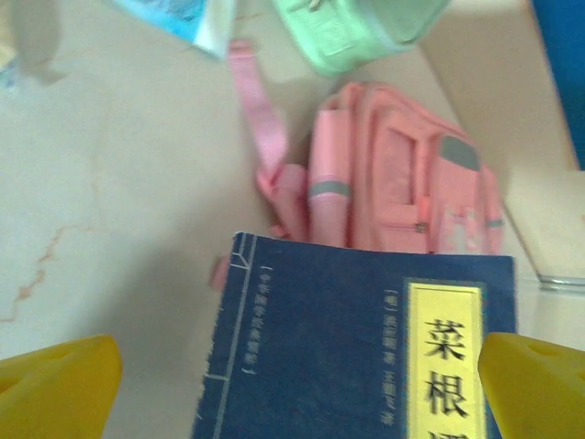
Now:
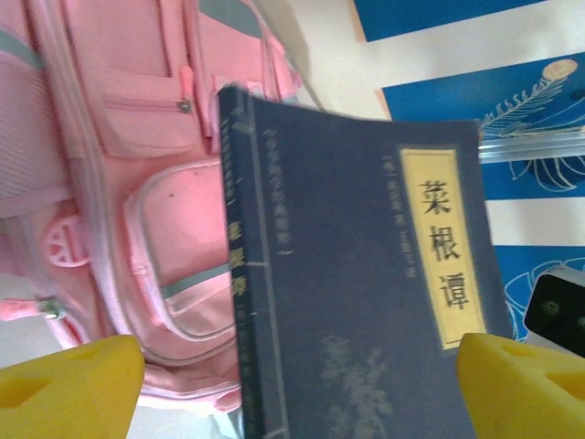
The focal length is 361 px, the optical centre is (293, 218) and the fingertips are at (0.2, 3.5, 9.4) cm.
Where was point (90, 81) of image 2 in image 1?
[375, 212]
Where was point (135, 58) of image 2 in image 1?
[396, 192]
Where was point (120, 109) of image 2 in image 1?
[386, 229]
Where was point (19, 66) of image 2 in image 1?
[341, 200]
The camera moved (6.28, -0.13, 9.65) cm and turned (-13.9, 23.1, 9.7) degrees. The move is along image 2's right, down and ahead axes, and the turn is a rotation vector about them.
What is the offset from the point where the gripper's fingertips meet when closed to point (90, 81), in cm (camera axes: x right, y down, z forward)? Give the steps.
Same point in image 1: (375, 212)
Lens distortion: small
Corrected for the turn = (375, 212) rotated by (13.9, -23.1, -9.7) degrees = (218, 120)
Disparity in x = 218 - 90 = 128 px
Pixels from centre = 218 - 293 = -75 px
Depth = (focal length * move right - pixels from centre * move ahead) / disparity = (361 * 6.28 - (-75) * 9.65) / 128 = (2267.08 - (-723.75)) / 128 = 2990.83 / 128 = 23.4 cm
Right of the camera ≈ -13.3 cm
Down from the camera ≈ -9.0 cm
Offset = (right, down, depth) - fingertips = (-13.3, -9.0, 23.4) - (0.2, 3.5, 9.4) = (-13.5, -12.5, 14.0) cm
If I closed now, would that point be between the fingertips? no
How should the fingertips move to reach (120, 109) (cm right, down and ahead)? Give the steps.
Same point in image 1: (386, 229)
Lens distortion: small
Corrected for the turn = (386, 229) rotated by (13.9, -23.1, -9.7) degrees = (231, 137)
Disparity in x = 231 - 120 = 111 px
Pixels from centre = 231 - 293 = -62 px
Depth = (focal length * move right - pixels from centre * move ahead) / disparity = (361 * 6.28 - (-62) * 9.65) / 111 = (2267.08 - (-598.3)) / 111 = 2865.38 / 111 = 25.8 cm
Right of the camera ≈ -12.5 cm
Down from the camera ≈ -8.0 cm
Offset = (right, down, depth) - fingertips = (-12.5, -8.0, 25.8) - (0.2, 3.5, 9.4) = (-12.7, -11.5, 16.4) cm
If I closed now, would that point be between the fingertips? no
